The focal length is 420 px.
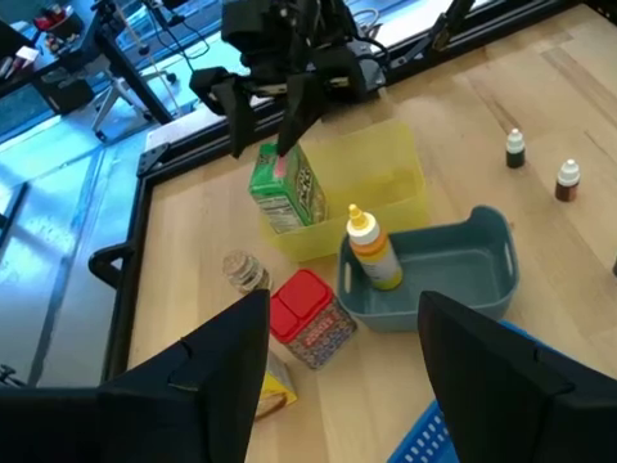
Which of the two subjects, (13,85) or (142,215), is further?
(13,85)

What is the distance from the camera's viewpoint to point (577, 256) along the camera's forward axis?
15.16 inches

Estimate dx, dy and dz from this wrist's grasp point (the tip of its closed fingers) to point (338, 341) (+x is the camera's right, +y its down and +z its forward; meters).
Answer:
(0.021, 0.089, 0.302)

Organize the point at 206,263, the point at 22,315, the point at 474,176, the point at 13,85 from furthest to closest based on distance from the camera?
the point at 22,315, the point at 13,85, the point at 206,263, the point at 474,176

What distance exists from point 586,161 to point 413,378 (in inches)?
11.57

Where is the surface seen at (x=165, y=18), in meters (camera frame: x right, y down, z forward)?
(-0.367, -0.544, 1.059)

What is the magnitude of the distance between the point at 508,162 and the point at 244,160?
385mm

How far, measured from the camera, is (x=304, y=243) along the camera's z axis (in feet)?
1.534

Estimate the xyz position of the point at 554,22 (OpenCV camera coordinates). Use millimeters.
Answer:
(345, -293, 584)

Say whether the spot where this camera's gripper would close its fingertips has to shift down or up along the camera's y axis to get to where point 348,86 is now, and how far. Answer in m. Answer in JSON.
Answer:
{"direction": "up", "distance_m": 0.164}

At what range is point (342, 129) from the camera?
0.620m

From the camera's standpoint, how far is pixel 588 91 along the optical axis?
1.614 ft

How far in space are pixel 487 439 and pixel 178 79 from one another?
300.9 centimetres

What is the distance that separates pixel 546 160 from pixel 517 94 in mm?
120

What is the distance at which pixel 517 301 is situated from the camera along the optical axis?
0.381 meters

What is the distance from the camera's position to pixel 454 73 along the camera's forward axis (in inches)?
23.57

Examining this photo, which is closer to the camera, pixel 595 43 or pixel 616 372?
pixel 616 372

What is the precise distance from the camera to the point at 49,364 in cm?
180.0

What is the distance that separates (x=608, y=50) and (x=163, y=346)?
2.169ft

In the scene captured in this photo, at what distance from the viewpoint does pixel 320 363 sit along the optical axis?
411mm

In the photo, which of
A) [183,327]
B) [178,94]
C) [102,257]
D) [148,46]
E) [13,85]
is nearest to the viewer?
[183,327]

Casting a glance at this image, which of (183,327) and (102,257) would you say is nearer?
(183,327)

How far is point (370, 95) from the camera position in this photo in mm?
640

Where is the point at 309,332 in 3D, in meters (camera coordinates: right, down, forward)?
(0.000, 0.090, 0.372)

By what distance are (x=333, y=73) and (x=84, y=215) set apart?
2440 millimetres

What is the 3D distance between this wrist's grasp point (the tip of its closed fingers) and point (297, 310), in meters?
0.263

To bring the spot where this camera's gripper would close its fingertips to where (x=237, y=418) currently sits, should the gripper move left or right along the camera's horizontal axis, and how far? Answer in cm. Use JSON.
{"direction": "left", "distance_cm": 2.2}
